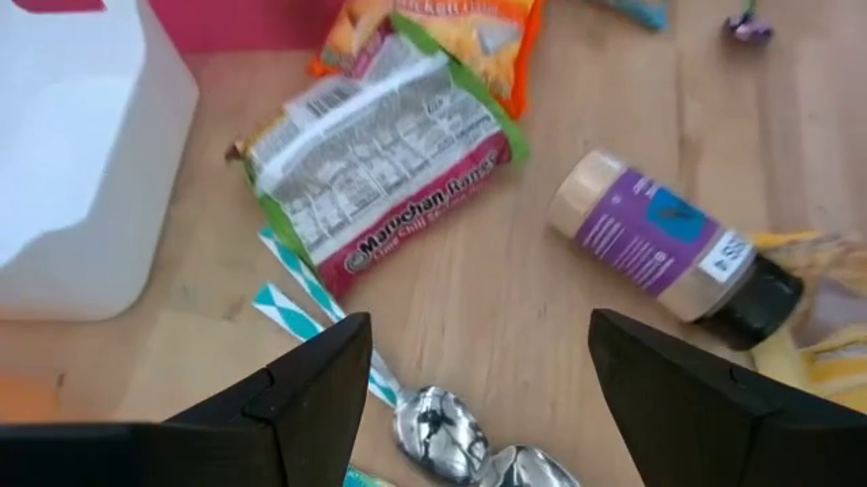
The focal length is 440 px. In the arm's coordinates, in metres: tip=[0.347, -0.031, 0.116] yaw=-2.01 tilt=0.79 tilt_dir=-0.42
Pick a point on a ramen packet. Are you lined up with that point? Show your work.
Ramen packet: pixel (386, 161)
Spot straight below the gripper: (464, 388)
Gap right in the image ≈ -0.037 m
Gap up in the image ≈ 0.107 m
Image right, in the arm's axes = (cos(yaw), sin(yaw)) = (cos(-2.01), sin(-2.01)) = (-0.425, -0.905)
Image up, in the arm's axes = (-sin(yaw), cos(yaw)) = (0.905, -0.425)
Move = gap right × image right + gap up × image up = -0.037 × (-0.425, -0.905) + 0.107 × (0.905, -0.425) = (0.113, -0.012) m
New position = tip + move = (0.347, -0.031) + (0.113, -0.012) = (0.460, -0.043) m
Length of the move = √(0.113² + (-0.012)²) = 0.114 m
Lined up (within 0.02 m)? 0.114 ≥ 0.02, so no
